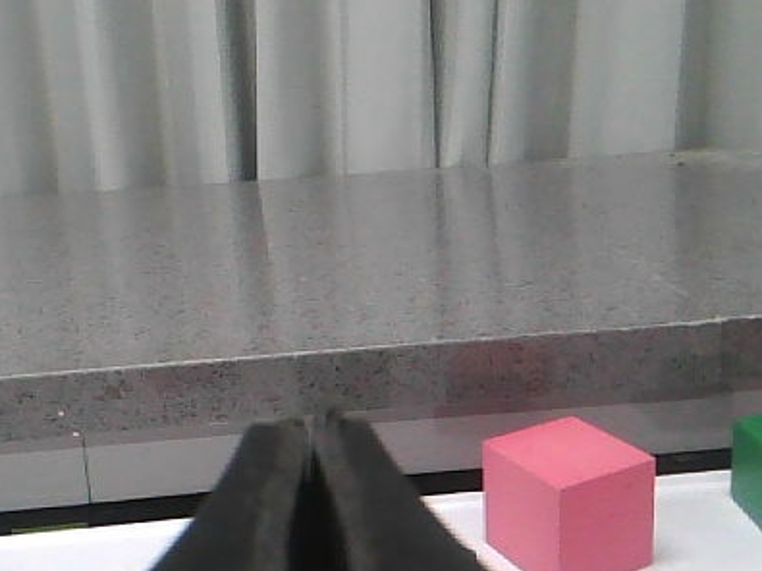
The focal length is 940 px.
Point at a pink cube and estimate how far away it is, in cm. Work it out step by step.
Position in the image: (568, 489)
Endpoints: (485, 506), (653, 506)
Apparent size = 653 - 485 = 168 px
Physical size: about 8.3 cm
Depth = focal length * physical size / apparent size = 940 * 8.3 / 168 = 46.4 cm
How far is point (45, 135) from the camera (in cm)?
116.8
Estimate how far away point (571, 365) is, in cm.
54.2
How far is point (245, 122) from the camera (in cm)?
116.6
